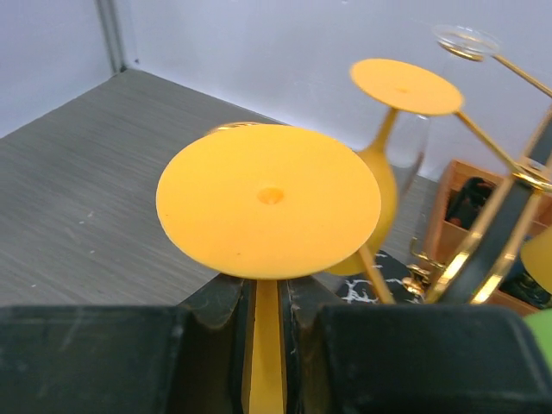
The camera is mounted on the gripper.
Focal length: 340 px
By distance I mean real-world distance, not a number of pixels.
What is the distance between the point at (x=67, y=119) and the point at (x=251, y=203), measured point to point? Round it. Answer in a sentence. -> The segment joining the point at (x=67, y=119) and the point at (x=251, y=203) has a length of 65 centimeters.
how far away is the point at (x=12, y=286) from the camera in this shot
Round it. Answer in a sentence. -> Seen from the camera, the point at (x=12, y=286) lies at a depth of 40 centimeters.
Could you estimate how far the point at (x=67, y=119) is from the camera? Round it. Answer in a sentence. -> The estimated depth of the point at (x=67, y=119) from the camera is 62 centimeters.
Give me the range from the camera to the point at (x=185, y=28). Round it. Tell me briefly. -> The point at (x=185, y=28) sits 67 centimeters from the camera.
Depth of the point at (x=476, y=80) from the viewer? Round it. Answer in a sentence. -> The camera sees the point at (x=476, y=80) at a depth of 51 centimeters.
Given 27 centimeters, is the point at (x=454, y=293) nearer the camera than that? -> yes
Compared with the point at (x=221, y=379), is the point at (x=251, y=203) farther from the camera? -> yes
